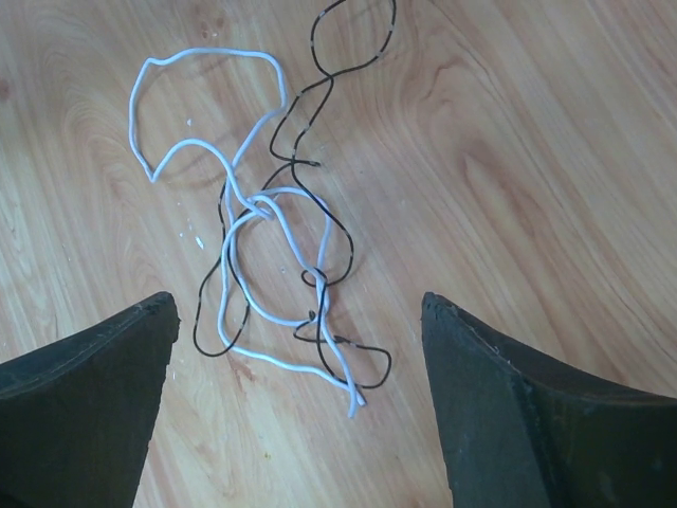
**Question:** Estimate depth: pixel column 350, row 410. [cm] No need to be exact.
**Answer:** around 23 cm

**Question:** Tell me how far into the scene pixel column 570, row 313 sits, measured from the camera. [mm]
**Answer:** around 200 mm

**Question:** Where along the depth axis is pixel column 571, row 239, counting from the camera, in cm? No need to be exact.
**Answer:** around 20 cm

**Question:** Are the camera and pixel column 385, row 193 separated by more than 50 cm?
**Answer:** no

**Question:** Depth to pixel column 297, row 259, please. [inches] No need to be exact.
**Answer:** around 9 in

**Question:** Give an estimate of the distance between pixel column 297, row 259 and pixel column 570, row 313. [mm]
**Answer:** around 129 mm

